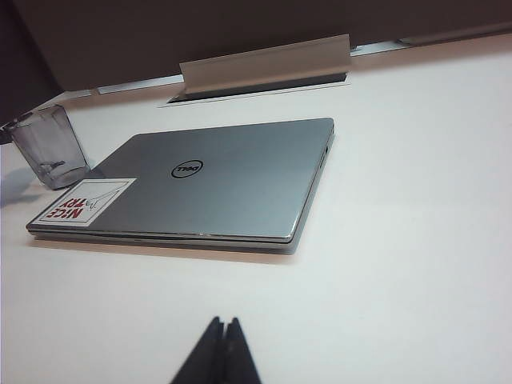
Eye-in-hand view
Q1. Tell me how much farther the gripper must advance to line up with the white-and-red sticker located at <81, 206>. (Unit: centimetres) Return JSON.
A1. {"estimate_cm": 29}

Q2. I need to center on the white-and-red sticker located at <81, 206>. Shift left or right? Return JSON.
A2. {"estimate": "left"}

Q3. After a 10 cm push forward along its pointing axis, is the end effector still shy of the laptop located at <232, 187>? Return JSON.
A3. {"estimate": true}

